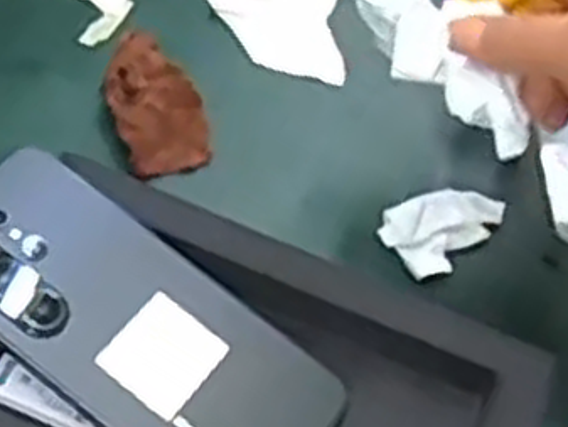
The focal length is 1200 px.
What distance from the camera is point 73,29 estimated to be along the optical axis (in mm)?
593

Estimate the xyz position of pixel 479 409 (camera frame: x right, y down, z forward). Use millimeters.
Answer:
(75, 75, 472)

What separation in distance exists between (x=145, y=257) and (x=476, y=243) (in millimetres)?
158

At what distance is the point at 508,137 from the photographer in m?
0.478

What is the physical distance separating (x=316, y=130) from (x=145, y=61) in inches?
3.52

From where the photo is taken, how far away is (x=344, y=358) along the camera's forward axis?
0.480 m

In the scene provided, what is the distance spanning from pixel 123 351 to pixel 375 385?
0.325ft

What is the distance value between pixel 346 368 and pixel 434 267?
79mm

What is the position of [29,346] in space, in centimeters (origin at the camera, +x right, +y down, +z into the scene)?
(-9.5, 5.0, 44.4)

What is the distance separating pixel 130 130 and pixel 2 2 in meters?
0.111

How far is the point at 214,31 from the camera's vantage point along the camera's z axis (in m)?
0.602

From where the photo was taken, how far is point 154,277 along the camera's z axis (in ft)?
1.566

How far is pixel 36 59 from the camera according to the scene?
0.573m

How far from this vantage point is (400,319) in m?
0.488

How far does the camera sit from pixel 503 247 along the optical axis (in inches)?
22.05

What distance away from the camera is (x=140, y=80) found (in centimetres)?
56.8

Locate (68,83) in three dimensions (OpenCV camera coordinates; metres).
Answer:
(-0.103, -0.062, 0.566)
